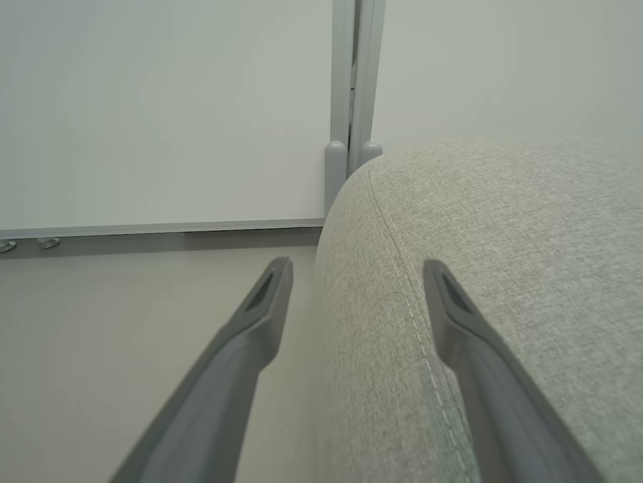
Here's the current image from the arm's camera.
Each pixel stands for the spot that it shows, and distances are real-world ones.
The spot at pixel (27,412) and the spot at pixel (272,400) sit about 31.9 cm from each other.
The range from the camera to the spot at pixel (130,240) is 73.3 cm.
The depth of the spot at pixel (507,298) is 12.4 cm.
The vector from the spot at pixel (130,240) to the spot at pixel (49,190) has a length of 18.0 cm.
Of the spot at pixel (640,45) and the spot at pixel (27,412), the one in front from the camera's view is the spot at pixel (27,412).
